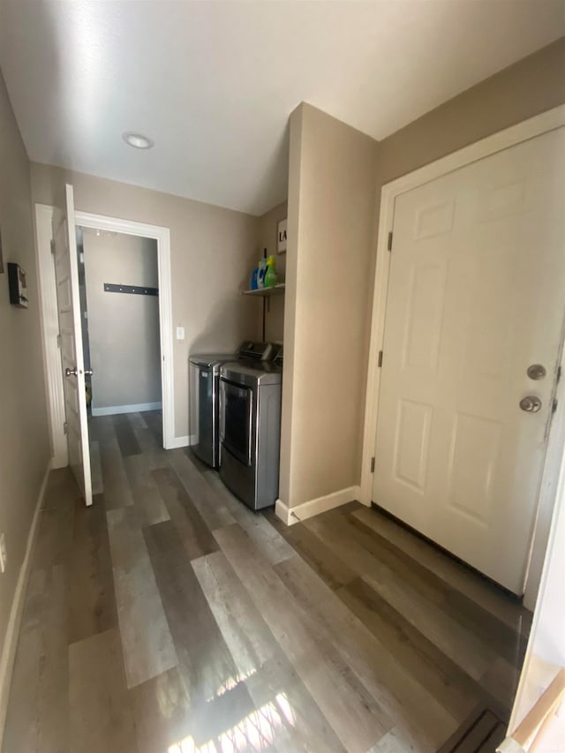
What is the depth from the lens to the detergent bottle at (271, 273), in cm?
260.7
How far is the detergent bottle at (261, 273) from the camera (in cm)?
274.4
